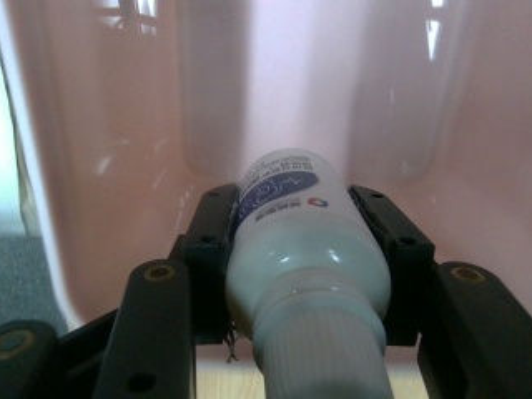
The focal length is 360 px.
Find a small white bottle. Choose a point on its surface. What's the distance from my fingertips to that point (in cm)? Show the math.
Where the fingertips would meet: pixel (284, 220), depth ≈ 11.2 cm
Small white bottle: pixel (308, 278), depth ≈ 6.4 cm
Forward = object depth − fingertip depth = 6.4 − 11.2 = -4.8 cm
Right of the fingertips ≈ 0.1 cm
Down from the fingertips ≈ 0.8 cm
Straight-line distance = √(forward² + right² + down²) = √((-4.8)² + 0.1² + 0.8²) = 4.9 cm
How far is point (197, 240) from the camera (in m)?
0.08
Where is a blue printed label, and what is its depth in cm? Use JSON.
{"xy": [281, 185], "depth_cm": 8.7}
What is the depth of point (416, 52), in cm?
17.9
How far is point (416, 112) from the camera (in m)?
0.19
